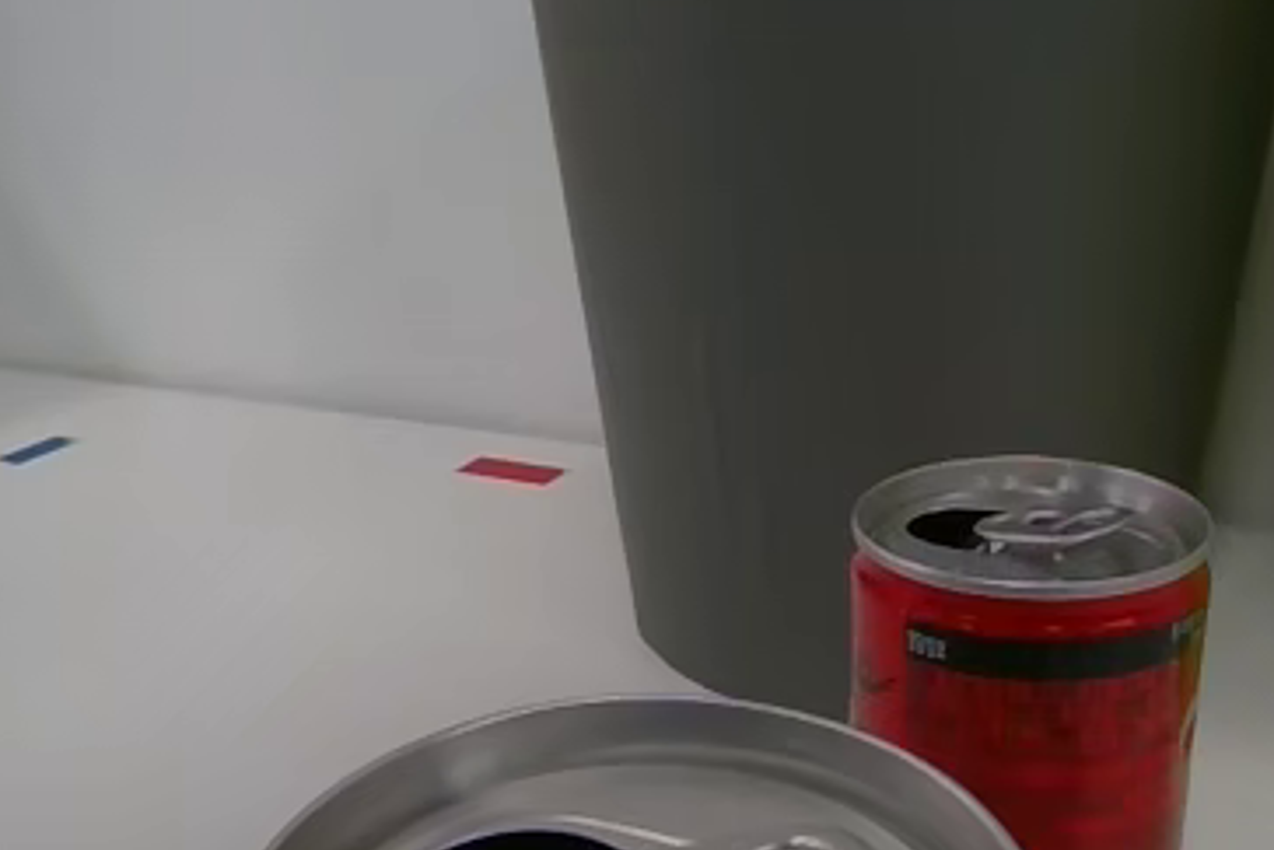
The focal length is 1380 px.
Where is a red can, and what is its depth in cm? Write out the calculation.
Pixel: (1048, 645)
Endpoints: (856, 685), (1190, 723)
Apparent size = √((1190 - 856)² + (723 - 685)²) = 336 px
Physical size ≈ 4.9 cm
Depth = focal length × physical size / apparent size = 1380 × 4.9 / 336 = 20.1 cm
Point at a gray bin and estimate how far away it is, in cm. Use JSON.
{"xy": [841, 110], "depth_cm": 28.8}
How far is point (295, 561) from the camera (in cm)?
50.3
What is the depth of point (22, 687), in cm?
42.9
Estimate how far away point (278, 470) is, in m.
0.604
